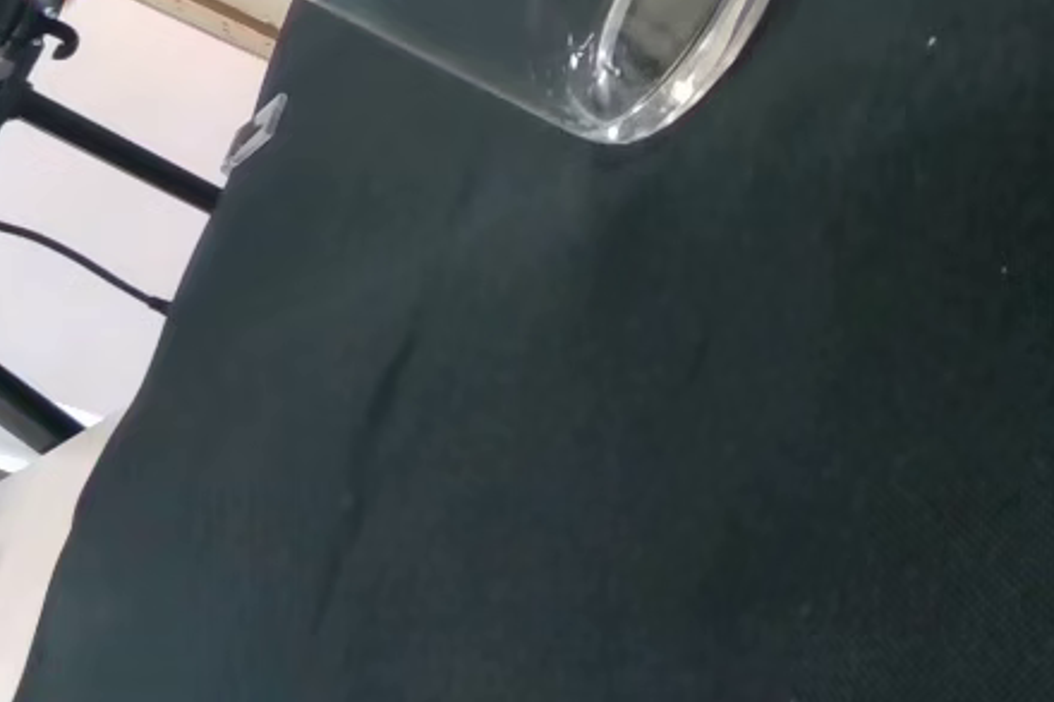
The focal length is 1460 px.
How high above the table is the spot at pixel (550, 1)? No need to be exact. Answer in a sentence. Its height is 2 cm.
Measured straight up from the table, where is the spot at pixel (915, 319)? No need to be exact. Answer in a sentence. Its height is 0 cm.
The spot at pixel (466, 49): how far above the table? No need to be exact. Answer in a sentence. It's 3 cm up.
